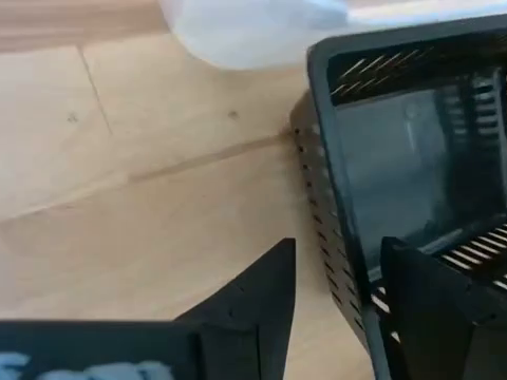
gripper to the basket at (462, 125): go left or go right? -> My answer: right.
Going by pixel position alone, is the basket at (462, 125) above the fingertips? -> Yes.
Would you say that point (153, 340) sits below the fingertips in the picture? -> Yes.
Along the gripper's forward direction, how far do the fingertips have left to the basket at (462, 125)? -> Roughly 90 mm.
